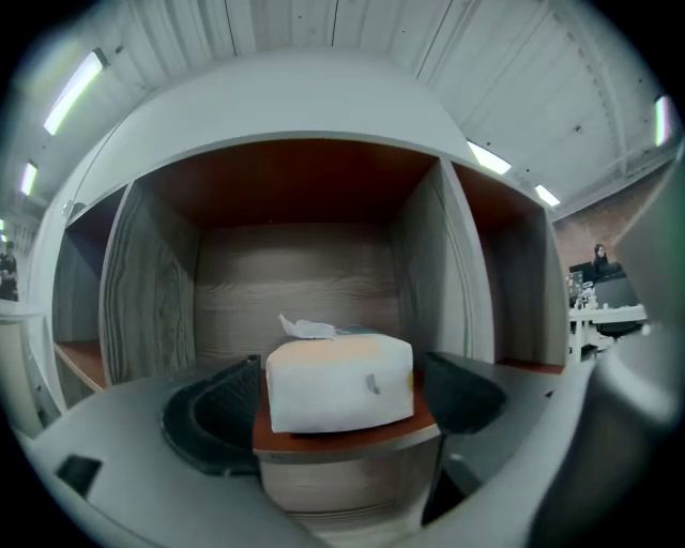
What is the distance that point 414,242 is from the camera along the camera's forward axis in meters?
0.18

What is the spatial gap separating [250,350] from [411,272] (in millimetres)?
226

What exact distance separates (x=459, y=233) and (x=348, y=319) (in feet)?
0.52

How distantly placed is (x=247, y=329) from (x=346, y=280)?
0.14 meters

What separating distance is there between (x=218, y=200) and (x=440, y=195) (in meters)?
0.24

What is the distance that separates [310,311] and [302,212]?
13.3cm

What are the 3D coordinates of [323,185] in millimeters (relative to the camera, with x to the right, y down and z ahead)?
(-23, -99, 168)

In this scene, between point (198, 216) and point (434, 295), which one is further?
point (198, 216)

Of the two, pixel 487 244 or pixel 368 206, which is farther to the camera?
pixel 487 244

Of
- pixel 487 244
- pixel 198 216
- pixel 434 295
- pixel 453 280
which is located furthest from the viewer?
pixel 487 244

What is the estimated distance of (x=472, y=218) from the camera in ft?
0.35

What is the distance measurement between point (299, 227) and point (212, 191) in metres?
0.12

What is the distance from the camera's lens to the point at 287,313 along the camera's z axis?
0.645 feet

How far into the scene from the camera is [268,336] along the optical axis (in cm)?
18.7

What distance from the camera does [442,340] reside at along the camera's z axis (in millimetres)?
129

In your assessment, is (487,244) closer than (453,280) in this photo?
No

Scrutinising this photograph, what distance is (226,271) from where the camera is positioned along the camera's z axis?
0.20 m

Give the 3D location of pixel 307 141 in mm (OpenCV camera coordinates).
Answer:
(-31, -113, 114)

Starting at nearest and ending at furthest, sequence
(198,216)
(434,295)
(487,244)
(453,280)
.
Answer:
(453,280) < (434,295) < (198,216) < (487,244)

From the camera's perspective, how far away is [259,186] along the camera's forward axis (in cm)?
15.5

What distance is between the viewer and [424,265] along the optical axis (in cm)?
16.2

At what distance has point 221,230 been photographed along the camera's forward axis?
204 mm

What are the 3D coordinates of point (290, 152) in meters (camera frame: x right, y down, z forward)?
(-0.048, -0.109, 0.122)
